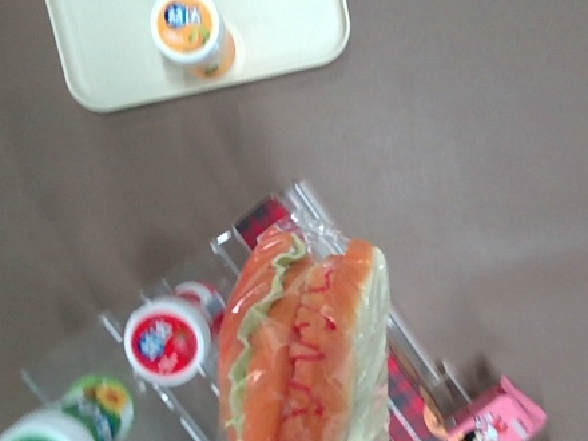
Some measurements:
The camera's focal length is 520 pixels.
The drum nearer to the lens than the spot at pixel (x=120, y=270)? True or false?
not found
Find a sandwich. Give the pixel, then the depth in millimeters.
(x=305, y=365), 142 millimetres
